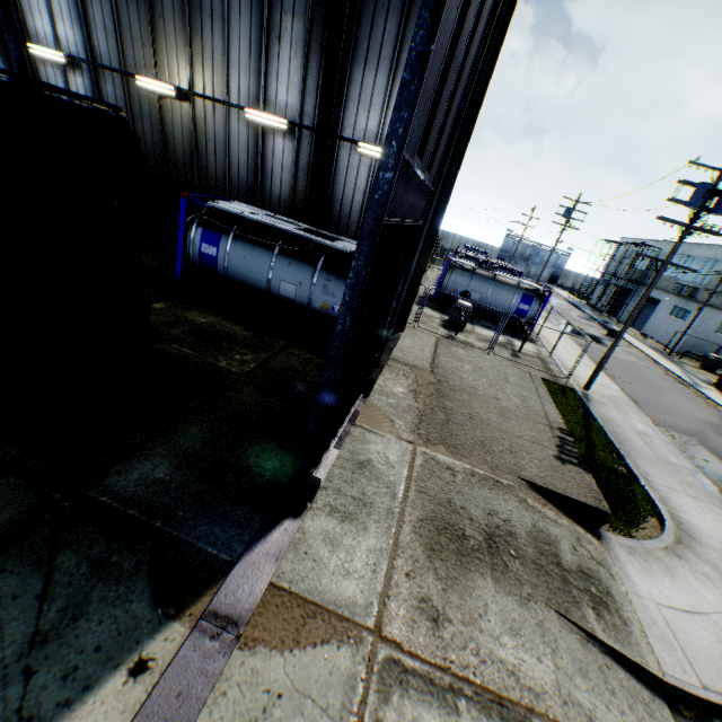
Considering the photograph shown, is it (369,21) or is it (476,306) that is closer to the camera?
(369,21)

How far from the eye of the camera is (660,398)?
19766mm

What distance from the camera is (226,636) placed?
387cm

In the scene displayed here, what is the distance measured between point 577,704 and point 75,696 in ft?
17.8

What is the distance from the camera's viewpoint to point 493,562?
5.80m

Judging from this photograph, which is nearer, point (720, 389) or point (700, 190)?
point (700, 190)

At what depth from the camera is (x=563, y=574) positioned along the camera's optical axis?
6184 millimetres

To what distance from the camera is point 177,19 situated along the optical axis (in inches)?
474

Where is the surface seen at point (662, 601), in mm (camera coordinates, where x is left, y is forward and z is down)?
(-5623, 6727, 4488)

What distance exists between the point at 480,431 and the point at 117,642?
26.7 feet

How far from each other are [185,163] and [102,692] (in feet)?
54.4

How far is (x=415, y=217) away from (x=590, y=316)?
44.2m

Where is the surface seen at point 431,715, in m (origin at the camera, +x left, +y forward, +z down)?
(-0.74, 3.80, 3.73)

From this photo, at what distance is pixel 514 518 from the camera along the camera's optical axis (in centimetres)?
687

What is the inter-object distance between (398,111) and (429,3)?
0.82 metres

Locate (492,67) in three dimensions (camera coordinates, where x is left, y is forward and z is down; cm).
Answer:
(-374, 1027, -836)

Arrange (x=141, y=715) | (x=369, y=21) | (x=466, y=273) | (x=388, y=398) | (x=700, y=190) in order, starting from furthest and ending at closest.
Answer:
(x=466, y=273)
(x=700, y=190)
(x=369, y=21)
(x=388, y=398)
(x=141, y=715)

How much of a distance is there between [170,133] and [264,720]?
57.9 ft

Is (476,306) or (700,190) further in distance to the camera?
(476,306)

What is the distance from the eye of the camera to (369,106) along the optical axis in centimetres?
1169

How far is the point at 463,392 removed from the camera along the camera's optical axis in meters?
11.4

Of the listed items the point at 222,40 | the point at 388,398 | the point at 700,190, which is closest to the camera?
the point at 388,398

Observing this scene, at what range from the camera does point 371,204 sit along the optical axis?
12.7 feet
